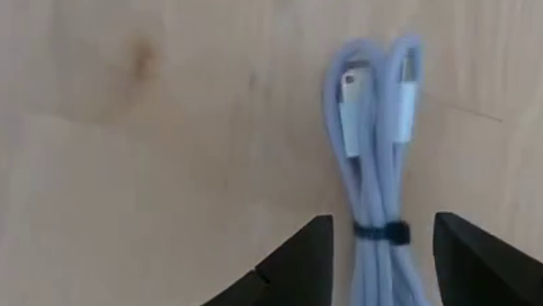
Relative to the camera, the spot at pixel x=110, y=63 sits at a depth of 14 cm.
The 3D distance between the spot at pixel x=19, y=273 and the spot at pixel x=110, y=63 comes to 7 cm.
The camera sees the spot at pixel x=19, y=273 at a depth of 14 cm.
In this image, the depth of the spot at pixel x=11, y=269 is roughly 14 cm.
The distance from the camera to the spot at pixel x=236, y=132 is 14 cm.
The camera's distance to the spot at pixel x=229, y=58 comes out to 14 cm.
